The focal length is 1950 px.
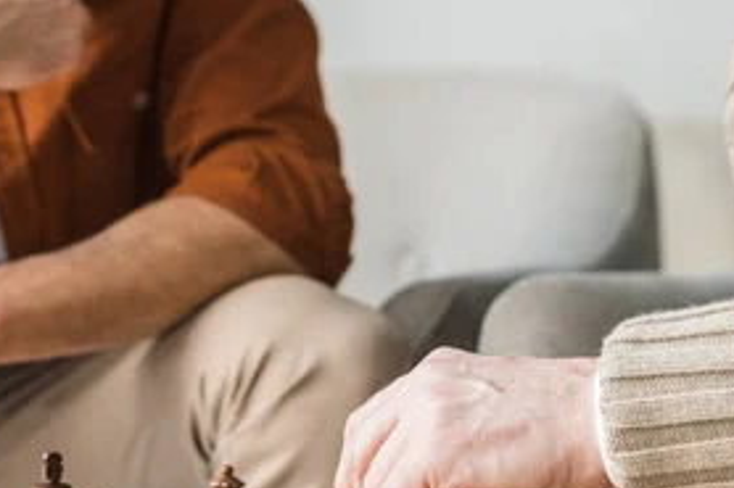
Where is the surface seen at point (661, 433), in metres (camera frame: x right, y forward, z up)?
(0.16, 1.06, -0.10)

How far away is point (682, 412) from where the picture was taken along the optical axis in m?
1.06

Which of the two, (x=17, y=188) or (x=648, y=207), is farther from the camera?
(x=648, y=207)

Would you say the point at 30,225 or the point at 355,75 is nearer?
the point at 30,225

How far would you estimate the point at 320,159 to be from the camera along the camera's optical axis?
2.03 m

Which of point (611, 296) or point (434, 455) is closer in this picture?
point (434, 455)

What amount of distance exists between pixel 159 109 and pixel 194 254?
295 mm

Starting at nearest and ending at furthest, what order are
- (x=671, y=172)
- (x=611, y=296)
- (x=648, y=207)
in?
(x=611, y=296), (x=648, y=207), (x=671, y=172)

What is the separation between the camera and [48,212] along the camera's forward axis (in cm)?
199

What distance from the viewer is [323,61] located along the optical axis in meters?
3.41

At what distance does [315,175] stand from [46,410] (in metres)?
0.36

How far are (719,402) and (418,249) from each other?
58.0 inches

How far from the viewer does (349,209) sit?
6.63 feet

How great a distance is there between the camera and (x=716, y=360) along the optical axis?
3.52 feet

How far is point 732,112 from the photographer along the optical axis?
1.71 m

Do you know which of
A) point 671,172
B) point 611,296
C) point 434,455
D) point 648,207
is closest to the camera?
point 434,455

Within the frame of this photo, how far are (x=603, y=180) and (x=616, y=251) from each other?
0.11 metres

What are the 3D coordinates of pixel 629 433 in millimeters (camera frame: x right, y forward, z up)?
(142, 1065, -103)

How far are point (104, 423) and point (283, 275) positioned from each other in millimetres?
224

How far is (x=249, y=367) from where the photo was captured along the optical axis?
5.77 feet

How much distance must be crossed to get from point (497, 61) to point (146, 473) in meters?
1.78

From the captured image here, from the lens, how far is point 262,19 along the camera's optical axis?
2.08m

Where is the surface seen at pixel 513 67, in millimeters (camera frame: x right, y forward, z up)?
(261, 3482, 316)
